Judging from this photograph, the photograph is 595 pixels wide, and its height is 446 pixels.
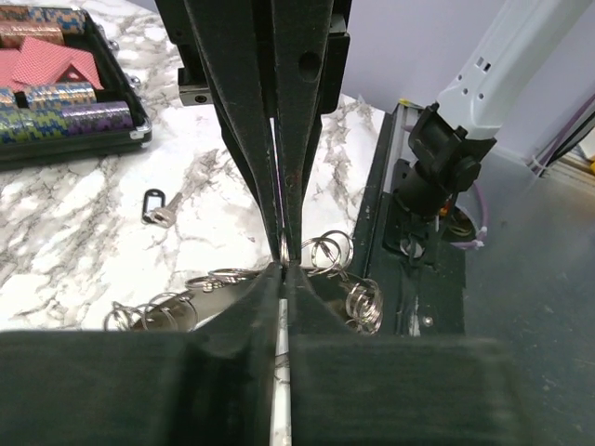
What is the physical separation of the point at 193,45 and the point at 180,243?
0.858ft

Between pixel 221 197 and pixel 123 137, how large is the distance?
12.8 cm

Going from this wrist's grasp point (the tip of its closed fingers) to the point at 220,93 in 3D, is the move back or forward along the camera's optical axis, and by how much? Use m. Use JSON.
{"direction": "back", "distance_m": 0.024}

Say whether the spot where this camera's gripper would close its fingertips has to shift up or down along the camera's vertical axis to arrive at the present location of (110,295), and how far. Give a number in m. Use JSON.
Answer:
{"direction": "down", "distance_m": 0.042}

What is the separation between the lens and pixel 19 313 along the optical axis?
0.950 feet

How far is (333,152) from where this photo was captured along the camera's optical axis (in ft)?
1.820

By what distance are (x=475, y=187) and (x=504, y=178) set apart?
9.6cm

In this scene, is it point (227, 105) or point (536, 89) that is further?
point (536, 89)

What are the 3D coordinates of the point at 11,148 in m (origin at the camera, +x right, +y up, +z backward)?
(-0.281, 0.077, -0.350)

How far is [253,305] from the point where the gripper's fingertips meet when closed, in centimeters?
5.1

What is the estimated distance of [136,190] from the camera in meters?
0.402

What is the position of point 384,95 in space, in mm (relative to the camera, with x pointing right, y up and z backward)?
(169, 265, -728)

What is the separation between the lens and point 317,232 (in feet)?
1.447

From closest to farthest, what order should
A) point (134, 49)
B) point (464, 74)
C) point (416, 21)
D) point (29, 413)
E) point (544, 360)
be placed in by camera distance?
point (29, 413) < point (464, 74) < point (544, 360) < point (134, 49) < point (416, 21)

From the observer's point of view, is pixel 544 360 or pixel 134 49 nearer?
pixel 544 360

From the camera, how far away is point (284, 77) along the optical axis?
0.124 meters

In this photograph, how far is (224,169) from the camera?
464 mm

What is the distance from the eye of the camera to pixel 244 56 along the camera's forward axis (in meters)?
0.118

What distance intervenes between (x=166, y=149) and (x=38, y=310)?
0.238m

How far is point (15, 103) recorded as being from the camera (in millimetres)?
379

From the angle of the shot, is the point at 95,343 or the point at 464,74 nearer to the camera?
the point at 95,343

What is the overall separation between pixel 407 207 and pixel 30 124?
447 millimetres

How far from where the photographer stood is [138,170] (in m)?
0.421

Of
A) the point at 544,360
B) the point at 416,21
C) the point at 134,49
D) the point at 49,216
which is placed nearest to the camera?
the point at 49,216

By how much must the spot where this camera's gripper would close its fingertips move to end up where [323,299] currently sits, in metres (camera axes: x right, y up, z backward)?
(0.031, -0.055, -0.222)

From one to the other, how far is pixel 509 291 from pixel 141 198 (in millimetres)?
465

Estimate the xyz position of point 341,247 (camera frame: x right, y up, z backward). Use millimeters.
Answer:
(50, -24, -437)
